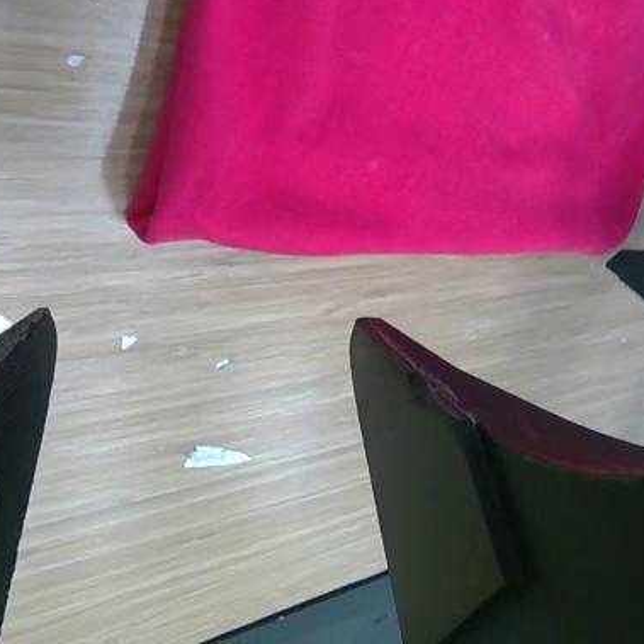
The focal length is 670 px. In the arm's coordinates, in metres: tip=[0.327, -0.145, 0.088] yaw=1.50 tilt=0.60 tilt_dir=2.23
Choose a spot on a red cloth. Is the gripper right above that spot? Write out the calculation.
Red cloth: pixel (449, 24)
Going straight down, the gripper lands at: (101, 200)
Gap right in the image ≈ 0.121 m
Gap up in the image ≈ 0.046 m
Image right, in the arm's axes = (cos(yaw), sin(yaw)) = (cos(1.50), sin(1.50)) = (0.071, 0.997)
Image up, in the arm's axes = (-sin(yaw), cos(yaw)) = (-0.997, 0.071)
Move = gap right · image right + gap up · image up = 0.121 · (0.071, 0.997) + 0.046 · (-0.997, 0.071) = (-0.037, 0.124) m
Goal = tip + move = (0.327, -0.145) + (-0.037, 0.124) = (0.290, -0.021) m
Length of the move = √((-0.037)² + 0.124²) = 0.129 m
Lined up (within 0.02 m)? 0.129 ≥ 0.02, so no
